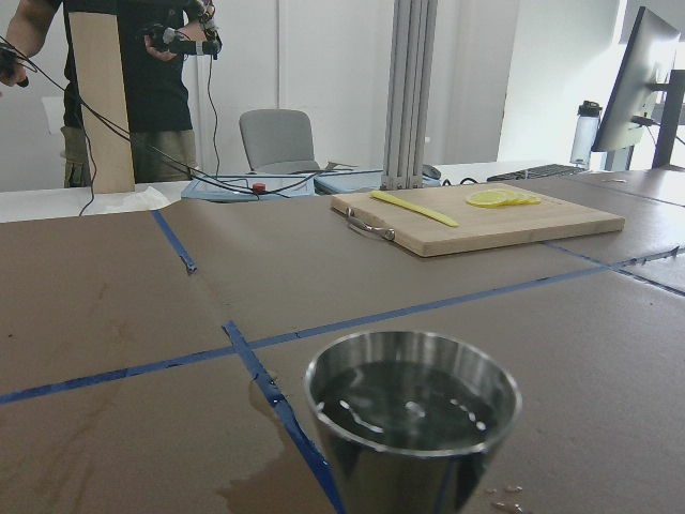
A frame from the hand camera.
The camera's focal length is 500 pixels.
### Is the point at column 40, row 291 less than 600 millimetres from the camera?
yep

### Quick one: depth of the point at column 254, row 408 (mm)?
288 millimetres

### The point at column 252, row 397 is how far from the camera (mm)?
298 millimetres

